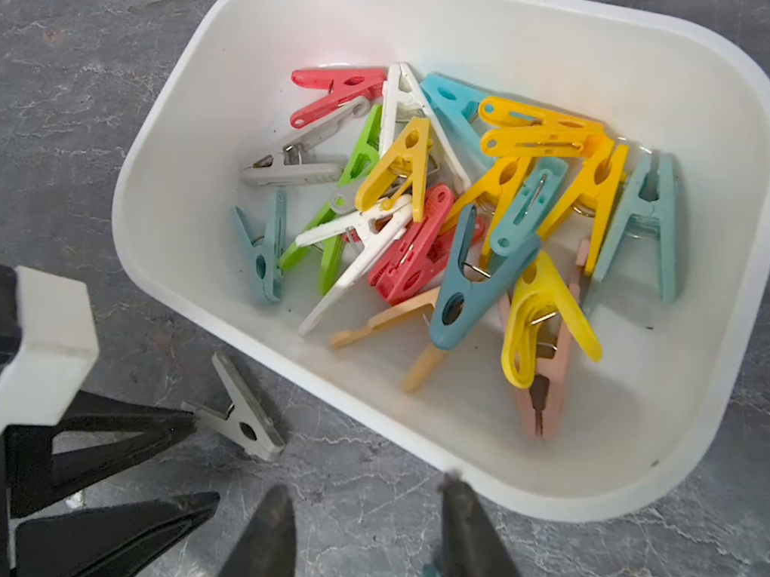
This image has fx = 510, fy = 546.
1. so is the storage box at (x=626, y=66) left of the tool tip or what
Nope
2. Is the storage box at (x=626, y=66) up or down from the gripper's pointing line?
Up
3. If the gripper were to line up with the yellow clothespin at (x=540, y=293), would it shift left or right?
Right
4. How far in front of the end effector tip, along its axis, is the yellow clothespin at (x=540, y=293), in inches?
Approximately 4.3 inches
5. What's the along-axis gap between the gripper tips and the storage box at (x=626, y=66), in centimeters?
Approximately 14.3 centimeters
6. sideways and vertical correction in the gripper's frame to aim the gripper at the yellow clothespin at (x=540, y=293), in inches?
2.8 inches to the right / 0.9 inches down
